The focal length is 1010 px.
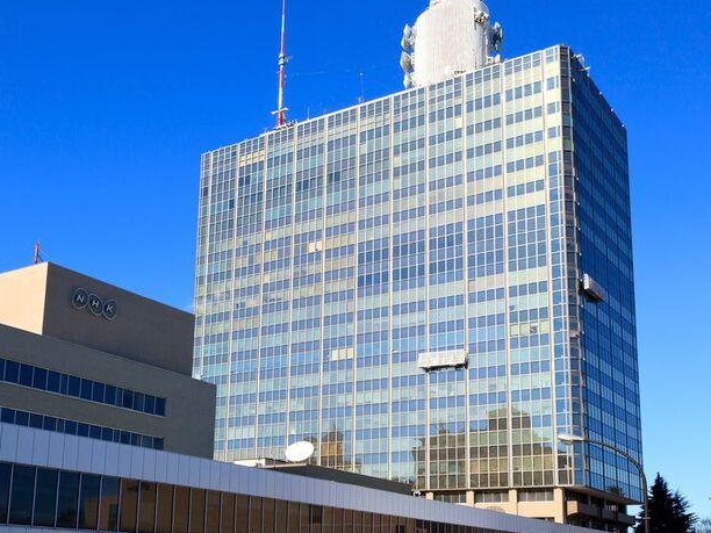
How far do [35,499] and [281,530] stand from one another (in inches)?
829

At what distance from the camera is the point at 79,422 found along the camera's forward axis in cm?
6179

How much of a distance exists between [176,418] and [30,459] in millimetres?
24219

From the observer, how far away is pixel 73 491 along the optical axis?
47.9 metres

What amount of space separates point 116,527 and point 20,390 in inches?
489

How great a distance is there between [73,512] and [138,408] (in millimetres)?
19002

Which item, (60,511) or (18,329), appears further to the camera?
(18,329)

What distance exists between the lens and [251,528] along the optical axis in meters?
60.5

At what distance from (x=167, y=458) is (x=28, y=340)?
12.2 meters

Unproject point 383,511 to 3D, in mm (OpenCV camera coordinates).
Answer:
(2053, 17893, 73801)

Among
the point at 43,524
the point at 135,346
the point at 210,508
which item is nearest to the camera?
the point at 43,524

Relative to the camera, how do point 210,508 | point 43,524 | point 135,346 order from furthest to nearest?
1. point 135,346
2. point 210,508
3. point 43,524

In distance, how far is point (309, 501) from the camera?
6619cm

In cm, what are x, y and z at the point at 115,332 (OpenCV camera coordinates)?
(-1619, 447, 6738)

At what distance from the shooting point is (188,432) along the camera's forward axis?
7068 centimetres

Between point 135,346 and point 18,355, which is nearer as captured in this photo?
point 18,355

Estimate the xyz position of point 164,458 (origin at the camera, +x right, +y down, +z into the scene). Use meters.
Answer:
(-10.22, 10.25, 53.53)

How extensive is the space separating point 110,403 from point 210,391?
9.83 m

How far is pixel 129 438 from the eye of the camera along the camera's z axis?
215 feet

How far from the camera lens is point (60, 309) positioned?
2481 inches

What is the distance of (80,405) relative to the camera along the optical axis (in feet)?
204

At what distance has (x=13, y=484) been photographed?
44749 millimetres

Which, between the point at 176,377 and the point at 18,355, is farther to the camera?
the point at 176,377
